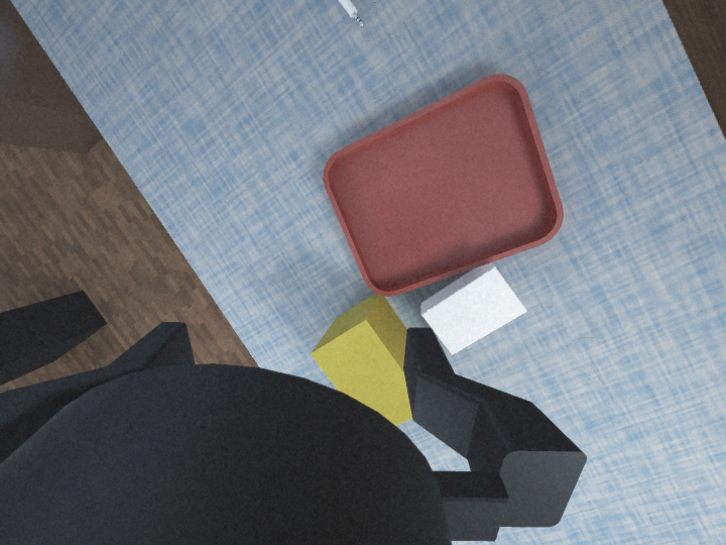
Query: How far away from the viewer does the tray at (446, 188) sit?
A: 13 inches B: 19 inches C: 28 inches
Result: A
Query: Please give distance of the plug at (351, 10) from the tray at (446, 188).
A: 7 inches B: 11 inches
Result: A
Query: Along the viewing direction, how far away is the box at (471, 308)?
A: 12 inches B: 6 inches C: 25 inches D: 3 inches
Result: A
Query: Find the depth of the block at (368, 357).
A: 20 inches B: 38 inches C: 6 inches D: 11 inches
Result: D
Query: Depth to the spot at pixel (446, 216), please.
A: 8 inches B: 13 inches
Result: B
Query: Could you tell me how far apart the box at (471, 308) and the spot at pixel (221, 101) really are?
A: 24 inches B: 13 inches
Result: B
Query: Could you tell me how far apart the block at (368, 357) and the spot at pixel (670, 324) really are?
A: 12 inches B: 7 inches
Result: A
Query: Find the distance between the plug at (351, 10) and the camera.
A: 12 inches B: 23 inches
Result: A
